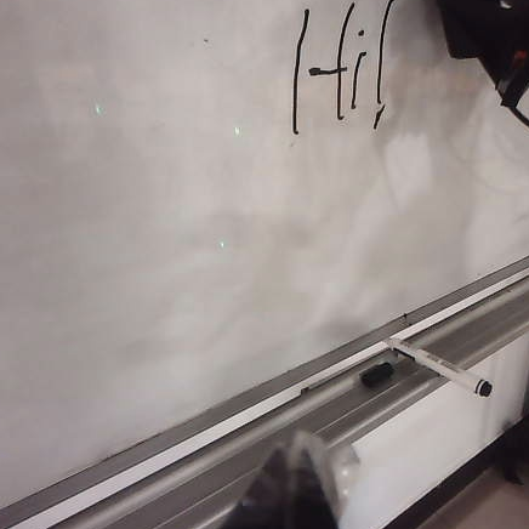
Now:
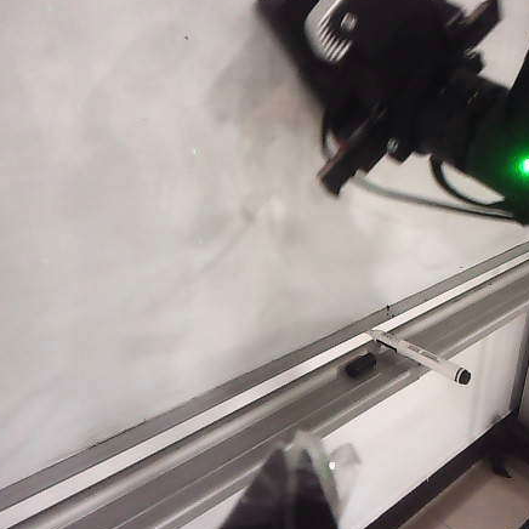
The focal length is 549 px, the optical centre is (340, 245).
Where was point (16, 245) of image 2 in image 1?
[35, 255]
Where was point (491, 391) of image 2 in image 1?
[503, 398]
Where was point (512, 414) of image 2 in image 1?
[524, 421]
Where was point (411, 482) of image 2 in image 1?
[423, 489]
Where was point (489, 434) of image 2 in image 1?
[500, 441]
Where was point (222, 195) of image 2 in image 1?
[241, 203]
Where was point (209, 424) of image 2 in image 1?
[225, 434]
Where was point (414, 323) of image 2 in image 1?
[431, 331]
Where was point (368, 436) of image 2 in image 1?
[380, 443]
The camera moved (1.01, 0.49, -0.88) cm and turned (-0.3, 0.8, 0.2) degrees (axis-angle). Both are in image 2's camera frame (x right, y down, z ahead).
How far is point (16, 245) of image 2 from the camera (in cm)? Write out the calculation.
In image 1: (35, 255)
Lens distortion: small
Corrected for the turn = (35, 255) rotated by (0.3, -0.8, -0.2) degrees = (25, 253)
Shift in x = 25 - 16 = 9 px, too small to triangulate
Estimated depth ≈ 33.0 cm
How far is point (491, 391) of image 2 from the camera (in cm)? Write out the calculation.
In image 1: (503, 398)
Lens distortion: small
Corrected for the turn = (503, 398) rotated by (0.3, -0.8, -0.2) degrees = (495, 394)
Shift in x = 495 - 491 = 4 px, too small to triangulate
Estimated depth ≈ 167.7 cm
